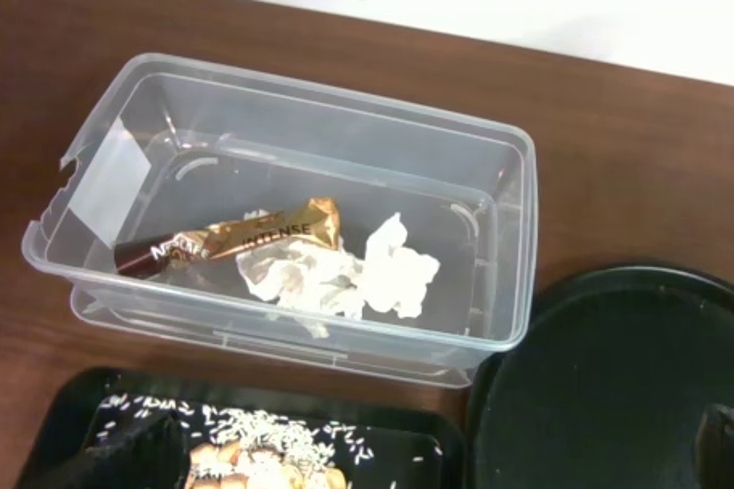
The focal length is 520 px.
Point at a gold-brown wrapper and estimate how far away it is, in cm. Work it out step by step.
Position in the image: (309, 224)
Edges: (114, 255), (338, 221)
Apparent size = sqrt((338 - 114)^2 + (255 - 221)^2) = 227 px
True size ≈ 16.5 cm
Depth = focal length * true size / apparent size = 520 * 16.5 / 227 = 37.8 cm
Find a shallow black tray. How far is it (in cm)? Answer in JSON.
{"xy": [403, 433], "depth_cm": 39.4}
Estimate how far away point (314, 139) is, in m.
0.46
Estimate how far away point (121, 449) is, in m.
0.08
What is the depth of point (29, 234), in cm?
31.1
